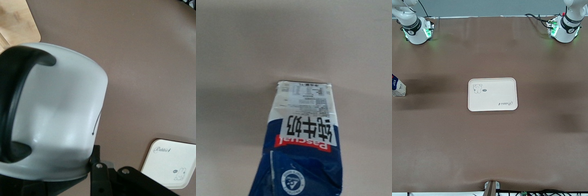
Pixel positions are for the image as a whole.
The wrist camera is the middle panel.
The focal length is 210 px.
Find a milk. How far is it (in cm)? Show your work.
Position in the image: (302, 153)
Edge pixels: (260, 161), (342, 179)
Size in pixels = √((342 − 260)² + (179 − 161)²) = 84 px
Physical size ≈ 6.2 cm
Distance from the camera = focal length × physical size / size in pixels = 210 × 6.2 / 84 = 15.5 cm
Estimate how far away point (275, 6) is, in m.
0.244
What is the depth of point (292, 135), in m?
0.179
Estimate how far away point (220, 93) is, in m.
0.303
